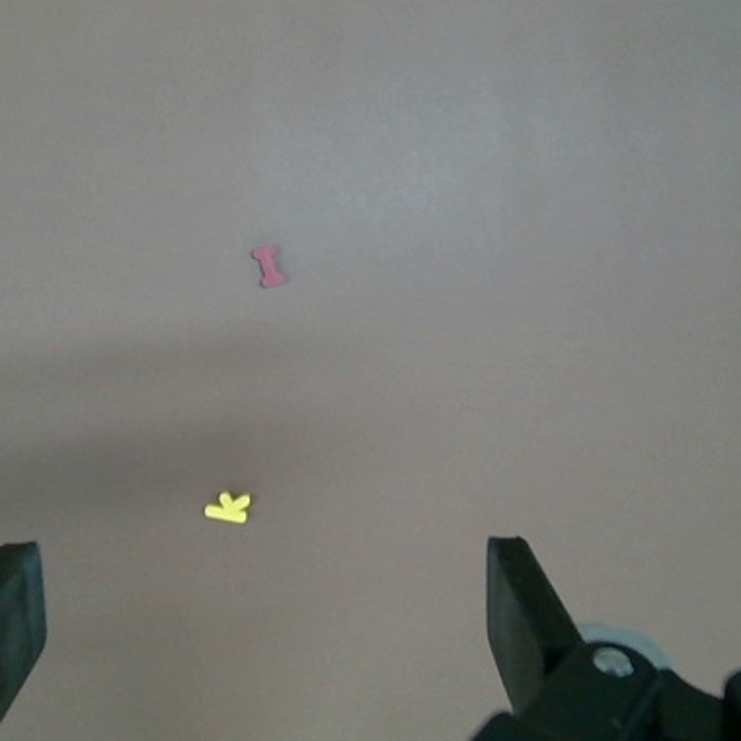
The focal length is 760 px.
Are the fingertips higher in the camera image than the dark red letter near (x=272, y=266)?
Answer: No.
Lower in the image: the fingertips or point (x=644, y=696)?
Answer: Point (x=644, y=696) is lower in the image.
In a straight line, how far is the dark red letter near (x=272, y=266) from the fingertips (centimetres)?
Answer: Around 43.7 centimetres, I'd say.
